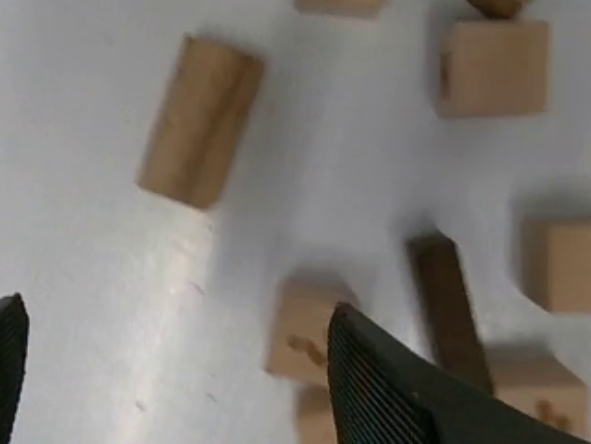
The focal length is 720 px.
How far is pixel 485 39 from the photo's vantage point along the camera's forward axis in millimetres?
244

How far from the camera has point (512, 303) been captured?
0.925 ft

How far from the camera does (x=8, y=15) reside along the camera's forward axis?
27.4cm

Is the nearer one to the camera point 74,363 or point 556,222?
point 556,222

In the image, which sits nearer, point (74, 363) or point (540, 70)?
point (540, 70)

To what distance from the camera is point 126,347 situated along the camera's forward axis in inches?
11.30

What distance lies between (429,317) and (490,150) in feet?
0.221

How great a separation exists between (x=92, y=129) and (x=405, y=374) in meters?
0.207

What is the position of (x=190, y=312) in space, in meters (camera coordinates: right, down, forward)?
(-0.042, 0.036, 0.285)

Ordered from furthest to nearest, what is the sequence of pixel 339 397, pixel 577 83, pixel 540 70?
pixel 577 83 → pixel 540 70 → pixel 339 397

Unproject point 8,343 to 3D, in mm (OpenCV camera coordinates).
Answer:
(-54, 23, 130)

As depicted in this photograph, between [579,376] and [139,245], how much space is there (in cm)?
17.5

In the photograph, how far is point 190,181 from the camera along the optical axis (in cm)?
26.6

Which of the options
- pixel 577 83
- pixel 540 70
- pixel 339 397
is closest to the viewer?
pixel 339 397

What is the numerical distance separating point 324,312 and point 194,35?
115mm

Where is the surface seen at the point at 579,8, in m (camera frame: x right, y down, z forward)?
(0.100, -0.076, 0.271)

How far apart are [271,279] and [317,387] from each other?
1.80 inches

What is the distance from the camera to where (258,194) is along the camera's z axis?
28.0 cm

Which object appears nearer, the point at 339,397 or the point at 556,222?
the point at 339,397

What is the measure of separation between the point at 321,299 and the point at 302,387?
47mm

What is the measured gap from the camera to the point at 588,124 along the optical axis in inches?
10.81

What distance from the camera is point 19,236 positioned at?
0.283 meters

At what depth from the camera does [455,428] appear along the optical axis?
8.5 centimetres
